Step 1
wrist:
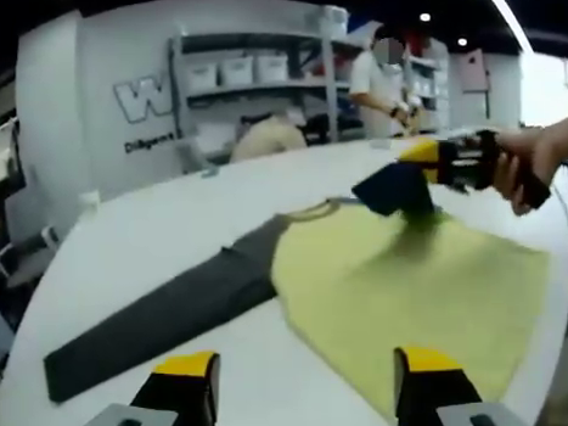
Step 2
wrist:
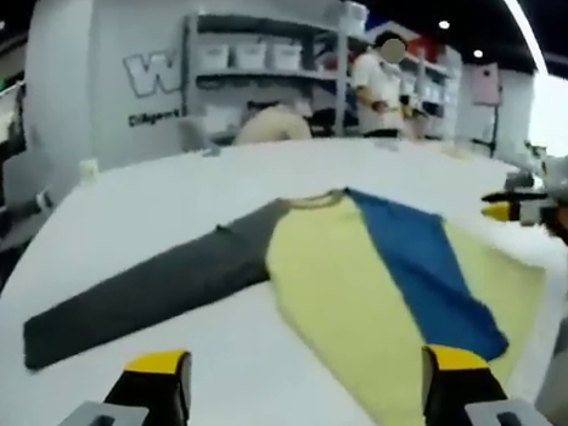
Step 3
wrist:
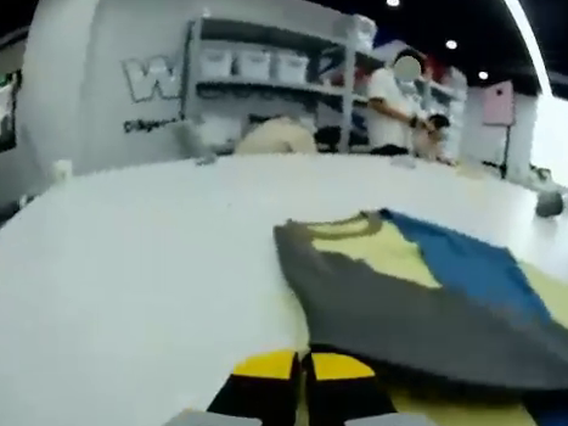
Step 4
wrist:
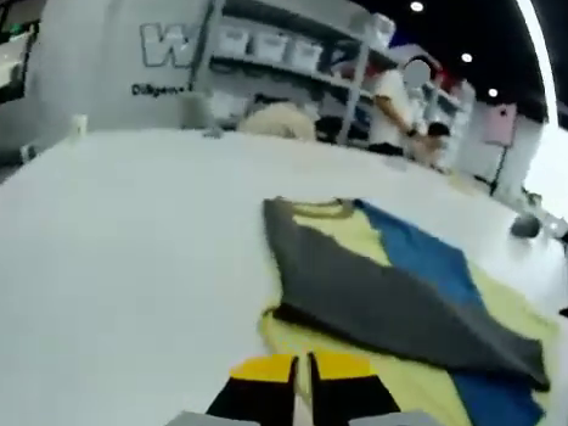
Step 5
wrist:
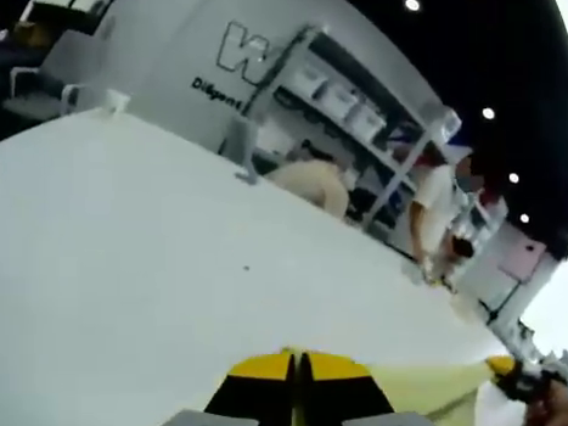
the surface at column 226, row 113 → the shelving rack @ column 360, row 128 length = 1257 mm
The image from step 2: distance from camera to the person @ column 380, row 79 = 1635 mm
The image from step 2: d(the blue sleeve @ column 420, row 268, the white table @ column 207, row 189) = 461 mm
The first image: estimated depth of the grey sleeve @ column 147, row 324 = 251 mm
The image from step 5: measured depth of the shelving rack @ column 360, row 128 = 2120 mm
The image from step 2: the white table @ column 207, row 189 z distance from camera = 569 mm
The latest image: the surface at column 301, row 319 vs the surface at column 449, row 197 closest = the surface at column 301, row 319
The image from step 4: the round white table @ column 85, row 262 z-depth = 183 mm
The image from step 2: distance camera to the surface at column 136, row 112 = 2141 mm
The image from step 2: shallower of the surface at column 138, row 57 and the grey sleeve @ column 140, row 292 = the grey sleeve @ column 140, row 292
